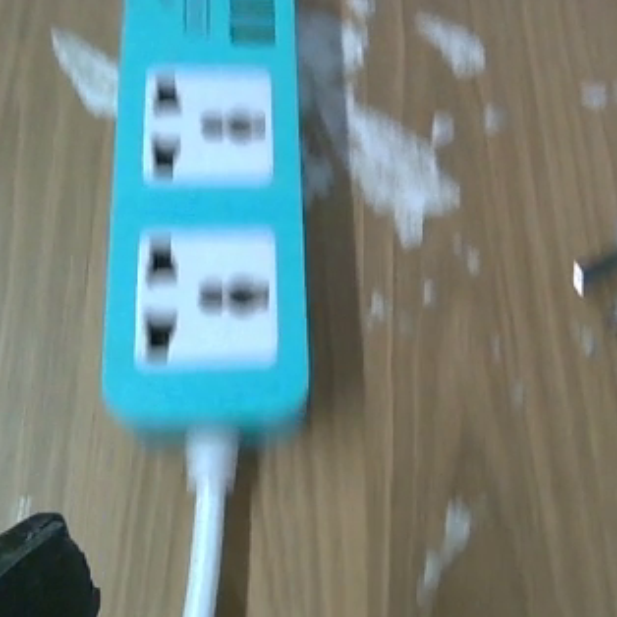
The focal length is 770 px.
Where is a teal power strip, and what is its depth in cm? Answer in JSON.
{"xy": [203, 344], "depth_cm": 18.4}
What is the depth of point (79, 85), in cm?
24.1
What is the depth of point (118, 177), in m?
0.198
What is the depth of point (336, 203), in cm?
23.8
